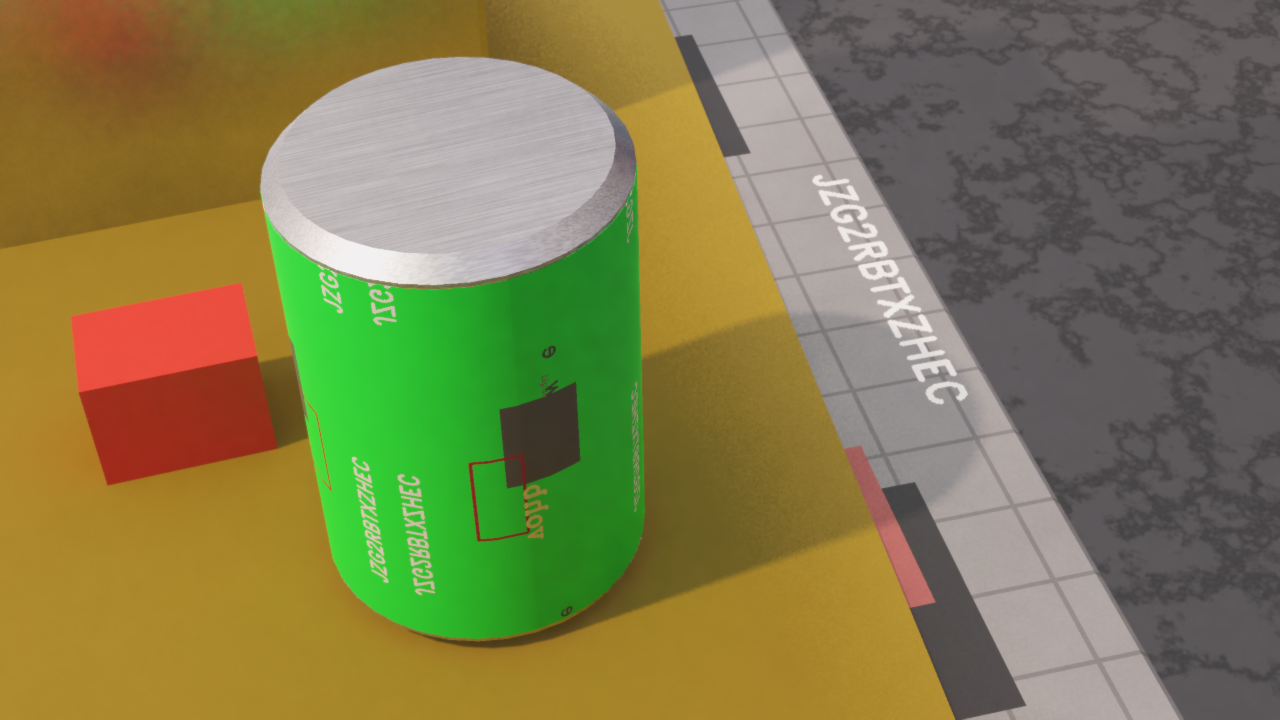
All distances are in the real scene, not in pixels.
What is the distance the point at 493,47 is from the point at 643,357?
0.522 feet

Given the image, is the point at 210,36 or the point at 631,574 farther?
the point at 210,36

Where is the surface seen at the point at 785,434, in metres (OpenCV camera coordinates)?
(0.036, 0.019, 0.447)

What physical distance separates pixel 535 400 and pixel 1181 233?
124.5 centimetres

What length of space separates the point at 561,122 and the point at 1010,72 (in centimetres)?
139.2

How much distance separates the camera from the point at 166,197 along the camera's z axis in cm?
51.3

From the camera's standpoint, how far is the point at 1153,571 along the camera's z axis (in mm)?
1223

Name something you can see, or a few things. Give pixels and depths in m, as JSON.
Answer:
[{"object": "block", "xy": [171, 383], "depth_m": 0.423}]

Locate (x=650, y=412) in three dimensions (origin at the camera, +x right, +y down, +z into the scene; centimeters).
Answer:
(0.3, 1.3, 45.4)

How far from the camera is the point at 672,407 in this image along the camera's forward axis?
0.455m

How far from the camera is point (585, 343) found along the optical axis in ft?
1.152

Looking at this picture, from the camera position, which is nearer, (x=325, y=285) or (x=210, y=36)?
(x=325, y=285)

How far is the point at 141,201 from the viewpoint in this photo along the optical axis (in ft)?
1.679

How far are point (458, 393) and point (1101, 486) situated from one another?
1.011 meters

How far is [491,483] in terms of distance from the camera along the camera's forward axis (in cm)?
36.2

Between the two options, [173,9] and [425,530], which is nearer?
[425,530]

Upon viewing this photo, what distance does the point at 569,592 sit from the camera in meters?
0.393

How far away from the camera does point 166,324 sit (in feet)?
1.425
